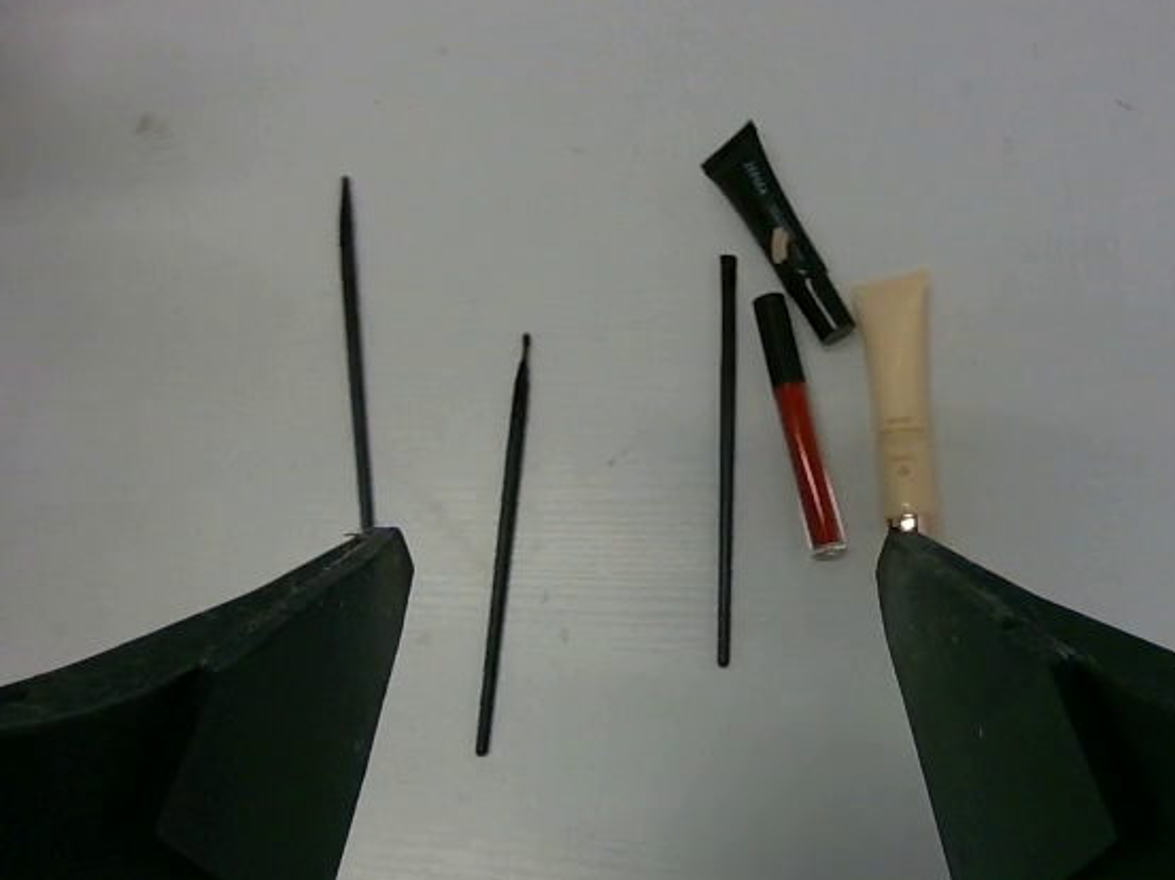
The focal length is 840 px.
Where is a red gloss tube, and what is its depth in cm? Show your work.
Location: (770, 307)
Opposite edges: (769, 296), (830, 555)
Span in the image = √((830 - 769)² + (555 - 296)²) = 266 px
Physical span ≈ 10.2 cm
Depth = focal length × physical span / span in the image = 840 × 10.2 / 266 = 32.2 cm
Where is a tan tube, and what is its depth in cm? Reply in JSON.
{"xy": [893, 305], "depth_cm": 32.9}
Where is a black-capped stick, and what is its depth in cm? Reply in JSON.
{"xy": [521, 381], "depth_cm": 33.5}
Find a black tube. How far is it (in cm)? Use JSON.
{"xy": [742, 173], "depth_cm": 34.0}
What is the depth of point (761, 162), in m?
0.338
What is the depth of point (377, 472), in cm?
33.1
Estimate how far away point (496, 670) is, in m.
0.308
